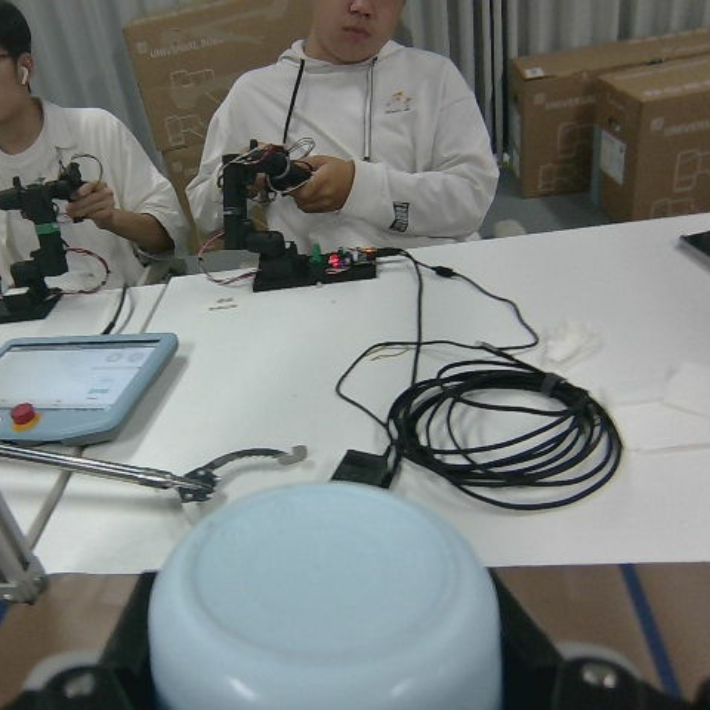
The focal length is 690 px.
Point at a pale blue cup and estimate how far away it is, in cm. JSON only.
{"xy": [323, 595], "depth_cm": 11.2}
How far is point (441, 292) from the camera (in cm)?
99.1
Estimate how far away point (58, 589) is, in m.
0.567
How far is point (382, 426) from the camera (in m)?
0.779
